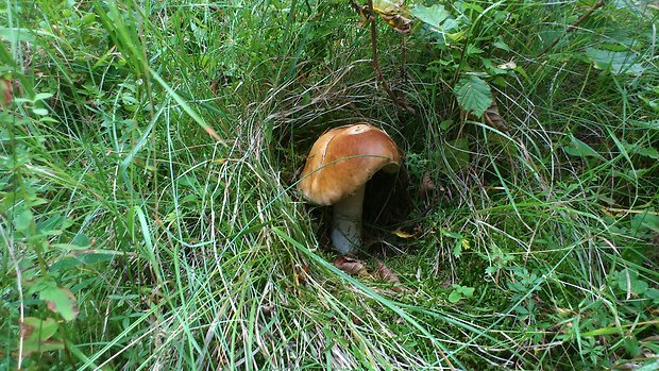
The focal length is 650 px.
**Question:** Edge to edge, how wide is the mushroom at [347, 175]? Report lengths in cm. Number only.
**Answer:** 10

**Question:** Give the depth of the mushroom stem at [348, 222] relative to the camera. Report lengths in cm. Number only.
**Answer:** 84

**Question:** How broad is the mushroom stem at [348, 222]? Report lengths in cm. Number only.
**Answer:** 3

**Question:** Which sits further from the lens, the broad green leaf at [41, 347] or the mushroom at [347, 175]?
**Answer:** mushroom

